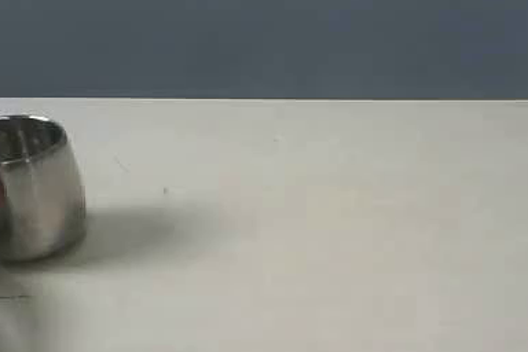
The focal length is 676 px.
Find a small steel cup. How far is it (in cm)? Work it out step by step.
Position in the image: (17, 187)
Opposite edges: (2, 116), (33, 261)
Size in the image = sqrt((33 - 2)^2 + (261 - 116)^2) = 148 px
True size ≈ 9.4 cm
Depth = focal length * true size / size in the image = 676 * 9.4 / 148 = 42.9 cm
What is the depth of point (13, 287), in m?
0.41
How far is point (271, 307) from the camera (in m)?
0.40
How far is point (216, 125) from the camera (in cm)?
59.8
